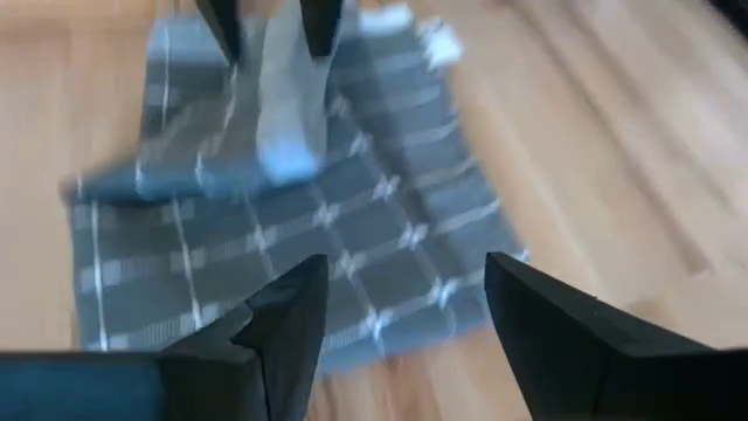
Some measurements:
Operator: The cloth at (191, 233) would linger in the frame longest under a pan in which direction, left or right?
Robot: Left
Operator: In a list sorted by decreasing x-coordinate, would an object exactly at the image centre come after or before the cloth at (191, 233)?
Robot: Before
